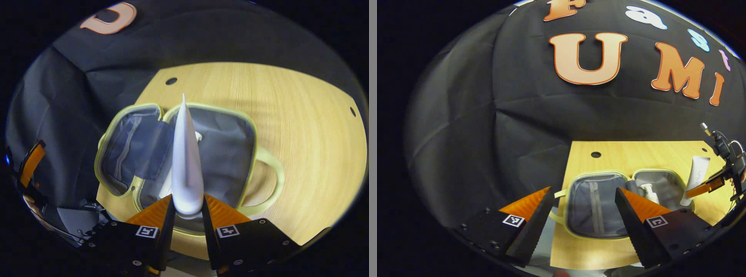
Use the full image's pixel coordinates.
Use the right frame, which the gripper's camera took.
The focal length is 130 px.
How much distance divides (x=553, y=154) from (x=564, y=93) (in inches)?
17.96

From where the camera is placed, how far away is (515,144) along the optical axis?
28.54 inches

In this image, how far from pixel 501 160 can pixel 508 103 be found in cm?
37.1

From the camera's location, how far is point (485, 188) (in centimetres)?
54.6

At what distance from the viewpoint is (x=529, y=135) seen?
2.426 ft

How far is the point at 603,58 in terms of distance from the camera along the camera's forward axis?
400 mm

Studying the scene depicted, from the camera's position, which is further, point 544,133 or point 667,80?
point 544,133

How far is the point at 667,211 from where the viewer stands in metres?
0.06

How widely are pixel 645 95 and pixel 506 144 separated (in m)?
0.82

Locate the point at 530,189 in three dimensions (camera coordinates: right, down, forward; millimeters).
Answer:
(-249, 434, 845)

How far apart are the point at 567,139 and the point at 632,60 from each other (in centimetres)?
63.7

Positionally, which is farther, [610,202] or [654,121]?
[654,121]

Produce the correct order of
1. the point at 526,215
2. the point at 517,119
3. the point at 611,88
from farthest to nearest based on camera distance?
1. the point at 517,119
2. the point at 611,88
3. the point at 526,215

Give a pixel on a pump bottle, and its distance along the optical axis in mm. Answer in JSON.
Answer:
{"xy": [649, 192], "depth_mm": 343}

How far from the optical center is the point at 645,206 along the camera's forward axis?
0.08 meters

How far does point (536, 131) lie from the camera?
73.9 cm

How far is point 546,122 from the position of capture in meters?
0.70

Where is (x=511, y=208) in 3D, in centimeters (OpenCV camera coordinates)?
(-5.3, 7.5, 9.4)
